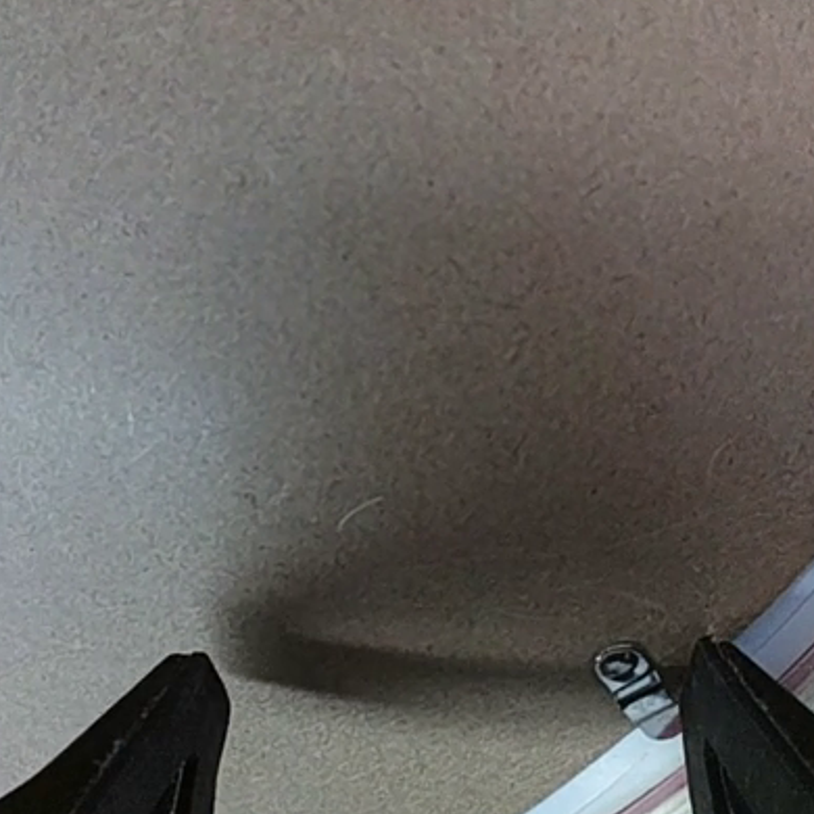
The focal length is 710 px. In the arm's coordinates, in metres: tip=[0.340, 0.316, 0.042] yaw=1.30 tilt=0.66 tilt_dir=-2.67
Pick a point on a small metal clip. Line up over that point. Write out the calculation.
Small metal clip: at (625, 666)
Spot straight below the gripper: (474, 670)
Error right in the picture ≈ 0.021 m
Error up in the picture ≈ -0.001 m
Picture right, in the arm's axes = (cos(yaw), sin(yaw)) = (cos(1.30), sin(1.30)) = (0.267, 0.964)
Picture up, in the arm's axes = (-sin(yaw), cos(yaw)) = (-0.964, 0.267)
Move = error right × picture right + error up × picture up = 0.021 × (0.267, 0.964) + (-0.001) × (-0.964, 0.267) = (0.007, 0.020) m
New position = tip + move = (0.340, 0.316) + (0.007, 0.020) = (0.347, 0.336) m
Length of the move = √(0.007² + 0.020²) = 0.021 m
Lined up before moving (within 0.02 m)? 0.021 ≥ 0.02, so no
